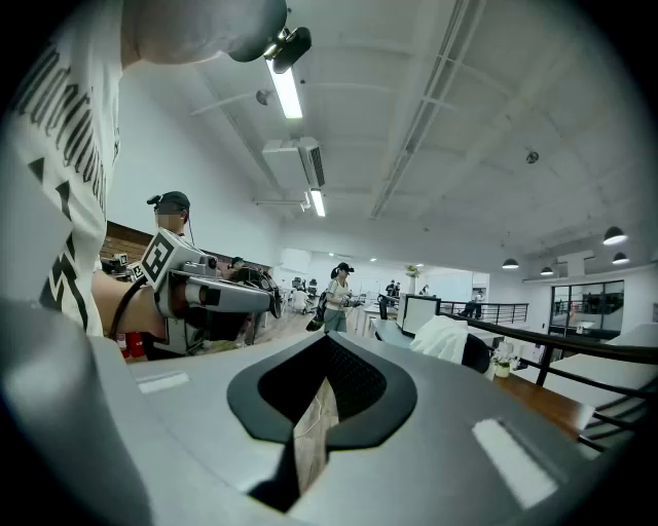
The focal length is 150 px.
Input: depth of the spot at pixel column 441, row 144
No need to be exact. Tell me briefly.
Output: The camera is separated from the spot at pixel column 441, row 144 by 187 cm.
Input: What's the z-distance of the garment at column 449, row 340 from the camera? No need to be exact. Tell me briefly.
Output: The garment at column 449, row 340 lies at roughly 45 cm from the camera.
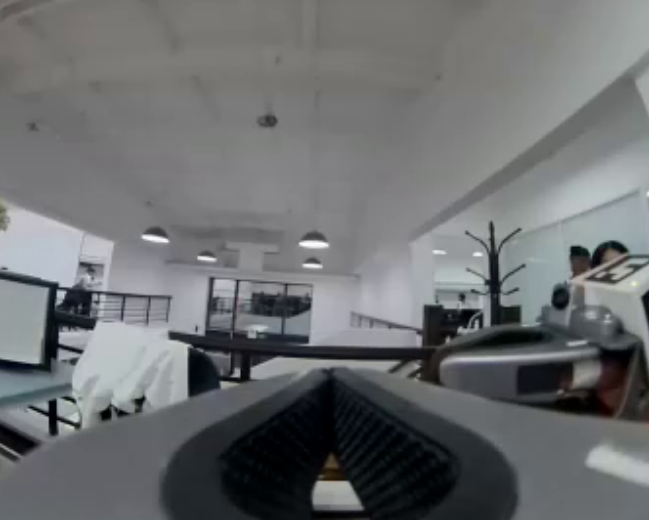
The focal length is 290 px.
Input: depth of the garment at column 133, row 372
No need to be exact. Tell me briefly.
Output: The camera is separated from the garment at column 133, row 372 by 55 cm.
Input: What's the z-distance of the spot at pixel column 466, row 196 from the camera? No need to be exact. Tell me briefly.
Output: The spot at pixel column 466, row 196 lies at roughly 217 cm from the camera.
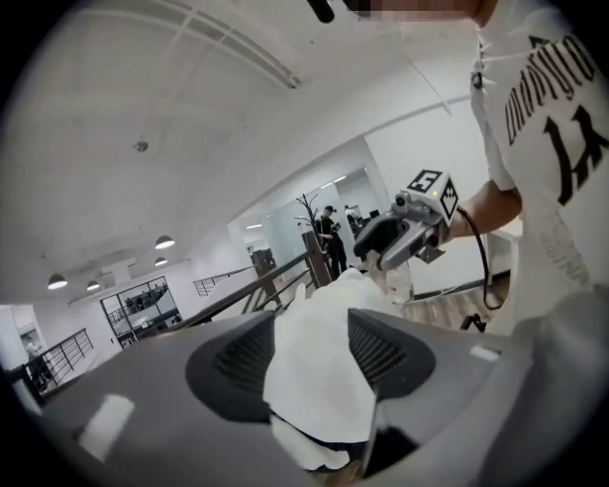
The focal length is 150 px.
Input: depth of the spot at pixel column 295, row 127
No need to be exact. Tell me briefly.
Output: The camera is separated from the spot at pixel column 295, row 127 by 174 cm.
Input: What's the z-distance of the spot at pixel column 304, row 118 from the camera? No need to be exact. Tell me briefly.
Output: The spot at pixel column 304, row 118 lies at roughly 164 cm from the camera.
